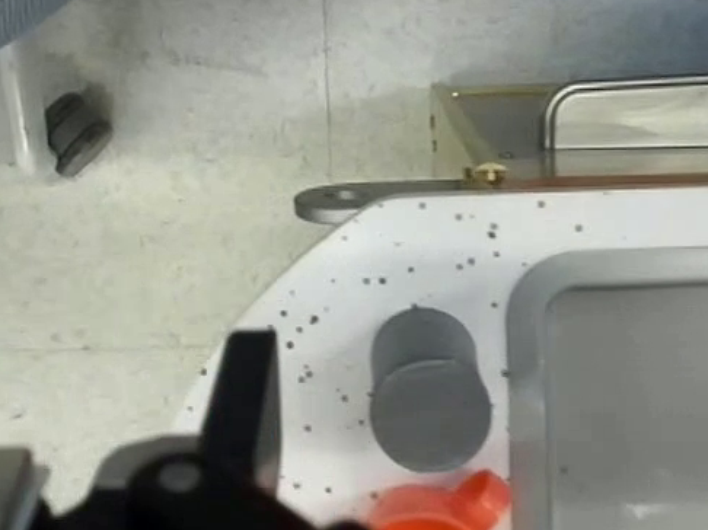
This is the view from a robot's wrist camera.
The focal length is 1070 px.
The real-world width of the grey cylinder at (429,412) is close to 3.8 centimetres.
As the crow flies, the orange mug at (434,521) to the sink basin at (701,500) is 16.7 centimetres.
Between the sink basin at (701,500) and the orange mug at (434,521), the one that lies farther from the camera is the sink basin.
